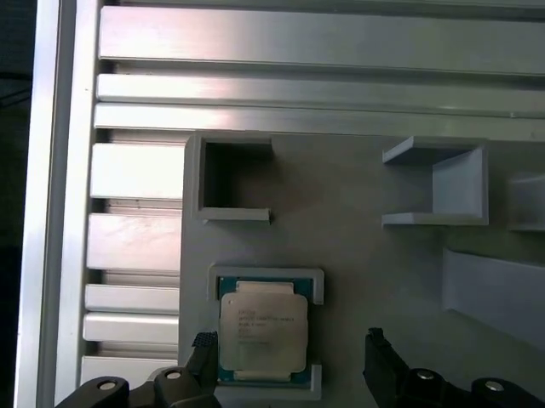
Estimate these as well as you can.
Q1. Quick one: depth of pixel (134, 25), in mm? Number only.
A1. 193

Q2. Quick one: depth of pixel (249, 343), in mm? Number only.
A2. 165

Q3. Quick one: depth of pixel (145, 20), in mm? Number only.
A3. 193

